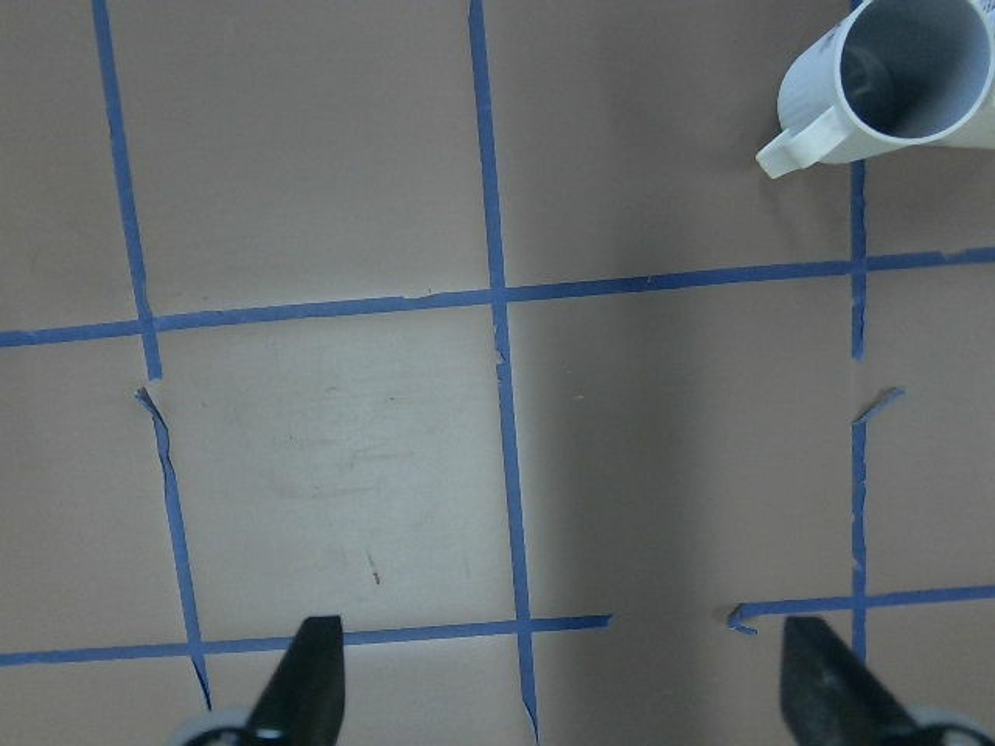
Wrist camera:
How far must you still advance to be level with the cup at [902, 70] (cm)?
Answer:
roughly 31.2 cm
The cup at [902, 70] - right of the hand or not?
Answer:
yes
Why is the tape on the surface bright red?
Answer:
It isn't red; the tape is blue.
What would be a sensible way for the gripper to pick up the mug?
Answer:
Gently by its handle or rim
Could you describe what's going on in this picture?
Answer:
A camera looks down at a plain brownish-grey surface marked with strips of tape that form a rough grid, with some strips broken or curling. A white mug sits in the upper right corner with its open end showing. Two dark gripper fingers poke in along the bottom edge, and most of the surface is empty.
